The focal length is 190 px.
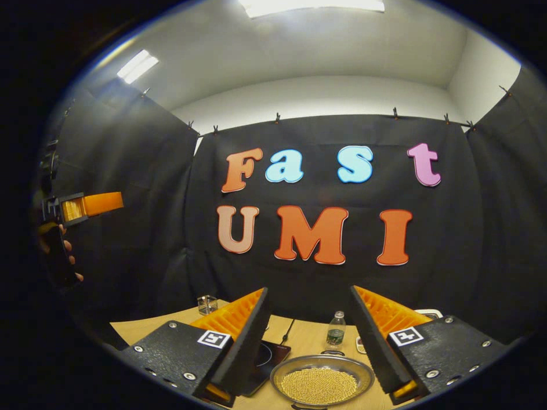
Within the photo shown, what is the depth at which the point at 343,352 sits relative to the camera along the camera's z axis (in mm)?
428

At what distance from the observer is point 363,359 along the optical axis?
1.177ft

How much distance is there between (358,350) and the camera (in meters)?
0.420

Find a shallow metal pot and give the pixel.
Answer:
[320, 380]

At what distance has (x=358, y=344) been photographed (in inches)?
18.12

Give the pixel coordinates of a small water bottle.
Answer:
(334, 329)

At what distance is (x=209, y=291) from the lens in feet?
3.266

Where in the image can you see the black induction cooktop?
[265, 358]

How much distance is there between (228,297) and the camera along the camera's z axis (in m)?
0.933

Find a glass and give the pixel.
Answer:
[206, 305]
